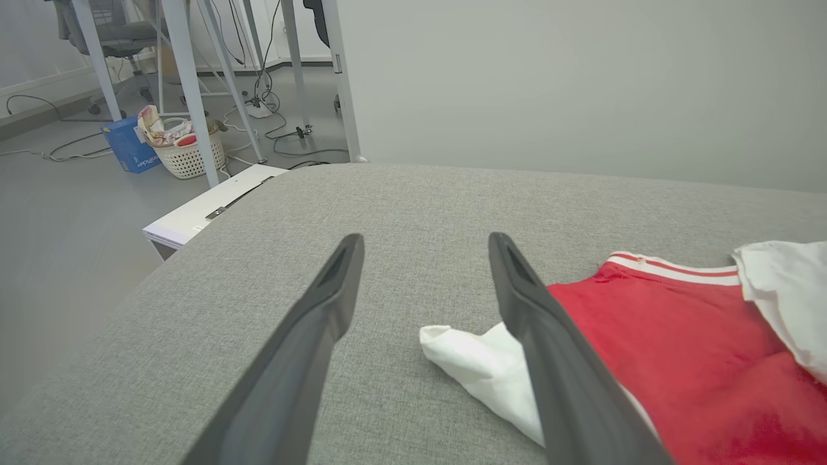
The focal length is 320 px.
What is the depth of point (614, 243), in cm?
26.3
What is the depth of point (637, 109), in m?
0.51
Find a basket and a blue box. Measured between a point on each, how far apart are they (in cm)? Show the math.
Basket: pixel (187, 155), depth ~ 118.1 cm
Blue box: pixel (128, 146), depth ~ 122.6 cm
Difference across the image ~ 28.7 cm
Depth difference = 122.6 - 118.1 = 4.5 cm
Straight-line distance = sqrt(difference across the image**2 + depth difference**2) = sqrt(28.7**2 + 4.5**2) = 29.1 cm
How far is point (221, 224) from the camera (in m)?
0.35
